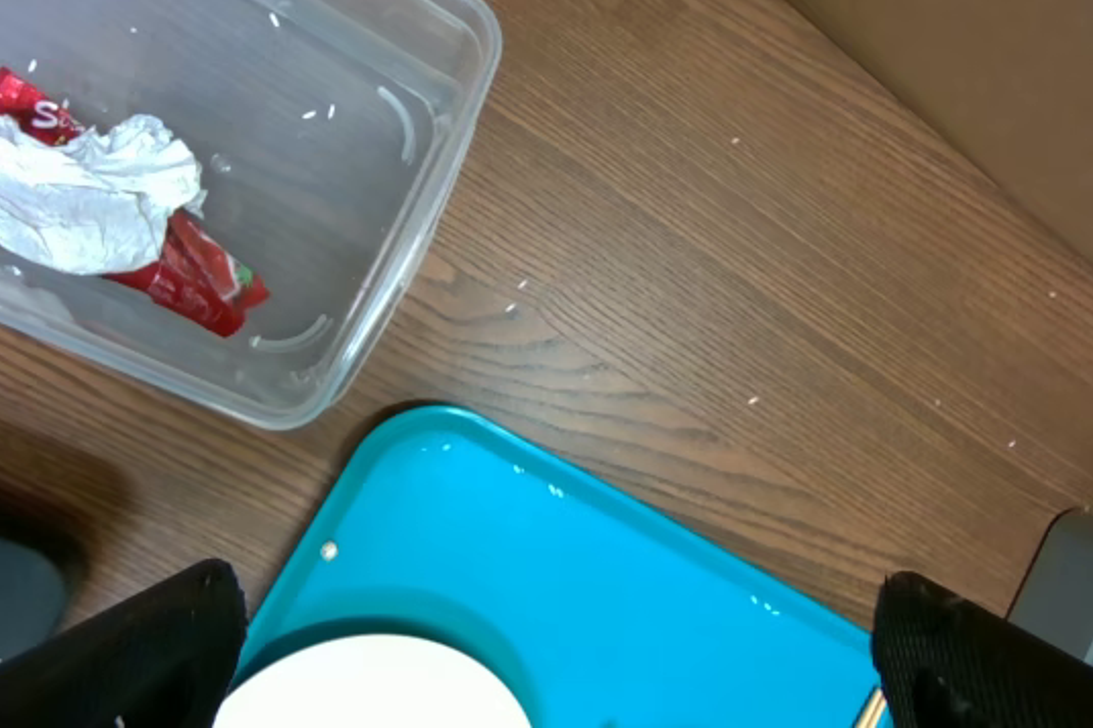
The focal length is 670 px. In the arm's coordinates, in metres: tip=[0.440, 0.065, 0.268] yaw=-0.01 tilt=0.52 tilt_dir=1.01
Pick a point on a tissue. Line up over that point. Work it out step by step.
Tissue: pixel (76, 200)
Going straight down, the gripper lands at: (413, 416)
Error right in the picture ≈ -0.137 m
Error up in the picture ≈ 0.094 m
Picture right, in the arm's axes = (cos(yaw), sin(yaw)) = (cos(-0.01), sin(-0.01)) = (1.000, -0.010)
Picture up, in the arm's axes = (-sin(yaw), cos(yaw)) = (0.010, 1.000)
Move = error right × picture right + error up × picture up = -0.137 × (1.000, -0.010) + 0.094 × (0.010, 1.000) = (-0.136, 0.095) m
Target = tip + move = (0.440, 0.065) + (-0.136, 0.095) = (0.304, 0.160) m
Length of the move = √((-0.136)² + 0.095²) = 0.166 m
Lined up to begin with (within 0.02 m)? 0.166 ≥ 0.02, so no
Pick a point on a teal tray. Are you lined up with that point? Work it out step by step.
Teal tray: pixel (502, 561)
Going straight down, the gripper lands at: (413, 416)
Error right in the picture ≈ 0.050 m
Error up in the picture ≈ -0.084 m
Picture right, in the arm's axes = (cos(yaw), sin(yaw)) = (cos(-0.01), sin(-0.01)) = (1.000, -0.010)
Picture up, in the arm's axes = (-sin(yaw), cos(yaw)) = (0.010, 1.000)
Move = error right × picture right + error up × picture up = 0.050 × (1.000, -0.010) + (-0.084) × (0.010, 1.000) = (0.049, -0.085) m
Target = tip + move = (0.440, 0.065) + (0.049, -0.085) = (0.489, -0.020) m
Length of the move = √(0.049² + (-0.085)²) = 0.098 m
Lined up (within 0.02 m)? 0.098 ≥ 0.02, so no
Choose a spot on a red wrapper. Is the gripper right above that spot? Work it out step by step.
Red wrapper: pixel (198, 282)
Going straight down, the gripper lands at: (413, 416)
Error right in the picture ≈ -0.097 m
Error up in the picture ≈ 0.065 m
Picture right, in the arm's axes = (cos(yaw), sin(yaw)) = (cos(-0.01), sin(-0.01)) = (1.000, -0.010)
Picture up, in the arm's axes = (-sin(yaw), cos(yaw)) = (0.010, 1.000)
Move = error right × picture right + error up × picture up = -0.097 × (1.000, -0.010) + 0.065 × (0.010, 1.000) = (-0.096, 0.066) m
Target = tip + move = (0.440, 0.065) + (-0.096, 0.066) = (0.344, 0.131) m
Length of the move = √((-0.096)² + 0.066²) = 0.116 m
Lined up (within 0.02 m)? 0.116 ≥ 0.02, so no
